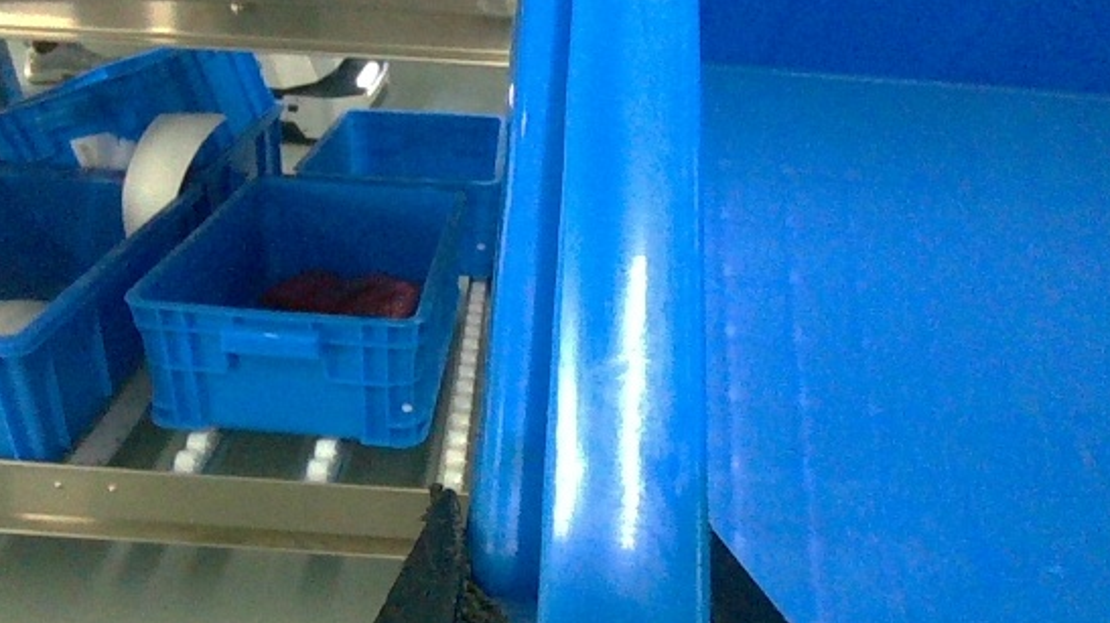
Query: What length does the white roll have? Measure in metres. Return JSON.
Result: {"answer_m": 0.188}
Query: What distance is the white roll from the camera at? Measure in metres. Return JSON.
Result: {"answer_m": 1.170}
